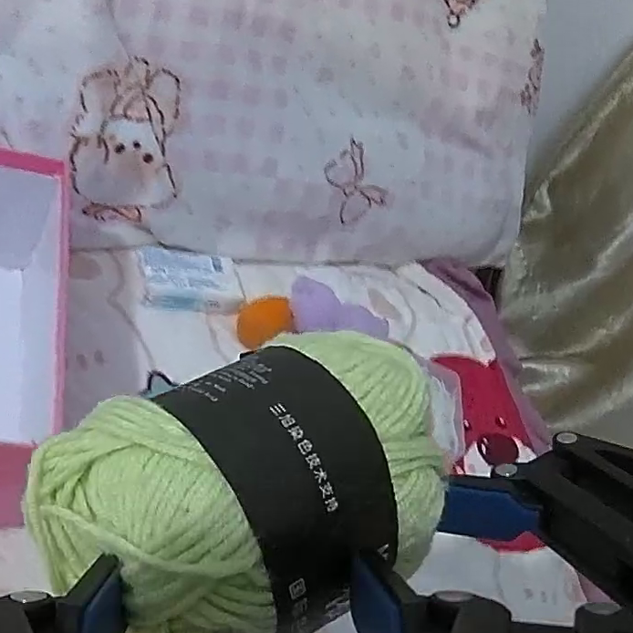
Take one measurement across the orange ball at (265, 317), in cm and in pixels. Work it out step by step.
Real size: about 4.7 cm
Edge pixels: (236, 332), (290, 306)
Size in the image = sqrt((290 - 236)^2 + (332 - 306)^2) = 60 px
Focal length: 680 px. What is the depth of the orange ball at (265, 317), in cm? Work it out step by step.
Distance from the camera = focal length * real size / size in the image = 680 * 4.7 / 60 = 53.3 cm
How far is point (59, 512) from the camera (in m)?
0.145
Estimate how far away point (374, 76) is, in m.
0.520
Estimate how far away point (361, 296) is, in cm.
62.2
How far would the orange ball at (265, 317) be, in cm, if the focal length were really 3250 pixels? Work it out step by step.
Distance from the camera = focal length * real size / size in the image = 3250 * 4.7 / 60 = 254.6 cm
